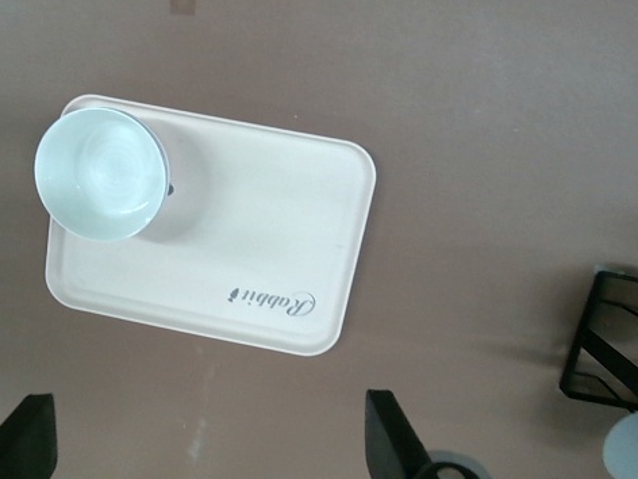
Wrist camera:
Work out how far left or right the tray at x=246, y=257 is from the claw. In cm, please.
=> Right 1.0 centimetres
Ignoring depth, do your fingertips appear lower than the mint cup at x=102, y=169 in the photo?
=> Yes
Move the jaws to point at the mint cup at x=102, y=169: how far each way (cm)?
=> Left 12.9 centimetres, up 6.4 centimetres
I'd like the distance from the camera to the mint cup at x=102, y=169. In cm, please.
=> 50.3 centimetres
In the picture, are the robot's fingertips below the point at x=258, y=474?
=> No
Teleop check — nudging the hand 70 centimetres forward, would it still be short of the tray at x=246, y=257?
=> No
